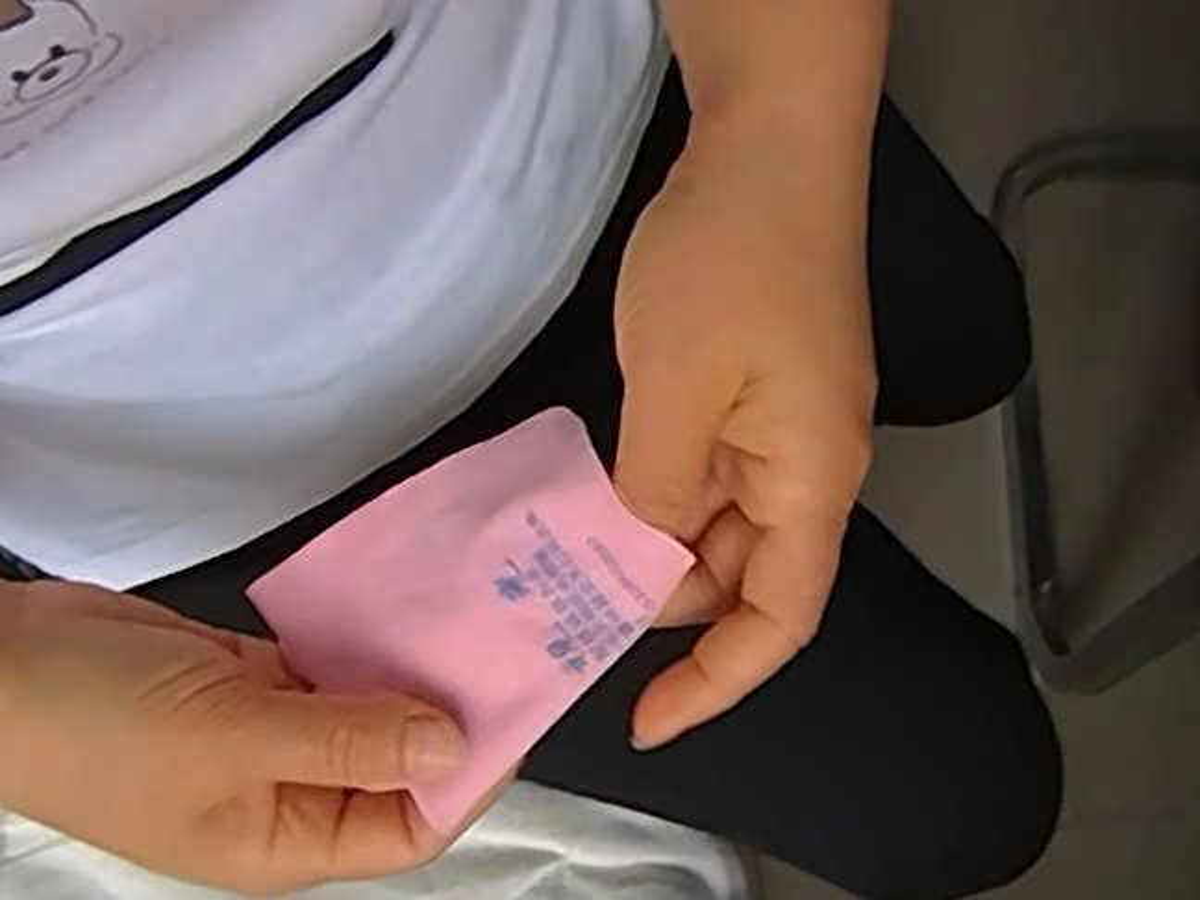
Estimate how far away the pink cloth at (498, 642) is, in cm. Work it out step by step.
Edge pixels: (295, 671), (583, 420)
Actual size ≈ 9.0 cm
Apparent size = √((583 − 295)² + (671 − 420)²) = 382 px
Focal length ≈ 1210 px
Distance from the camera = focal length × actual size ÷ apparent size = 1210 × 9.0 ÷ 382 = 28.5 cm
